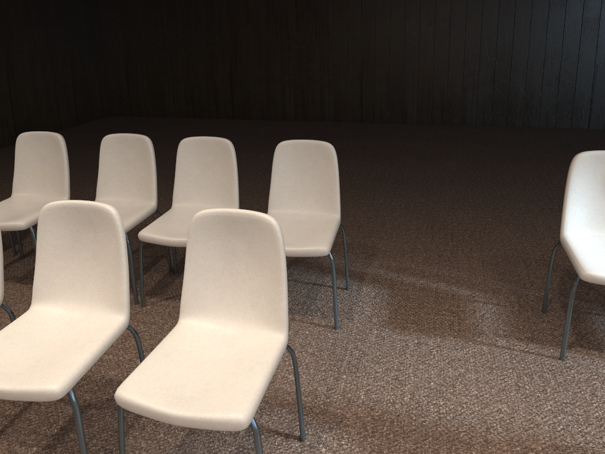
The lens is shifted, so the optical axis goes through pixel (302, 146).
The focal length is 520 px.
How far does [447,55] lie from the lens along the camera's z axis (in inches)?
296

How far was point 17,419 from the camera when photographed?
7.01 feet

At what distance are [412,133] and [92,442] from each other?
19.3ft

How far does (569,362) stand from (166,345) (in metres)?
1.84

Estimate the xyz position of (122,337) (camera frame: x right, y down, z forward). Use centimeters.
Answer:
(-93, 98, 268)

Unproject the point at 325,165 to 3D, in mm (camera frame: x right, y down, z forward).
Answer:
(131, 109, 2987)

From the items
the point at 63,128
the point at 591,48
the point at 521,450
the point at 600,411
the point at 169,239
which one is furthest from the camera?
the point at 63,128

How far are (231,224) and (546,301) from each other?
188 cm

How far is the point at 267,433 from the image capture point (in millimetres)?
2032

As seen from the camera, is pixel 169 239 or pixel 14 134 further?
pixel 14 134

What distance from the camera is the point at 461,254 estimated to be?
3524 millimetres

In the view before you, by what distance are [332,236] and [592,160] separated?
54.0 inches

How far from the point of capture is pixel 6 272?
3.42 meters

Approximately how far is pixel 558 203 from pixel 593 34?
12.0ft

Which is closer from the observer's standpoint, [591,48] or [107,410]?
[107,410]

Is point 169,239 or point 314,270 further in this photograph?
point 314,270

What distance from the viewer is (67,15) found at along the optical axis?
808 cm

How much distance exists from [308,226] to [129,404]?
148 centimetres

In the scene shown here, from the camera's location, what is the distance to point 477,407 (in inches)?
84.5

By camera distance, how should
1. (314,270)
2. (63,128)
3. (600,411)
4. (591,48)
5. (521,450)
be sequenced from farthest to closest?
(63,128)
(591,48)
(314,270)
(600,411)
(521,450)

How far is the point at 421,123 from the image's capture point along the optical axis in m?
7.85

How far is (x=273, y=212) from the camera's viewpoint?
3.04 metres

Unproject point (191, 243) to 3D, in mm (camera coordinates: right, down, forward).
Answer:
(-419, 362, 1948)
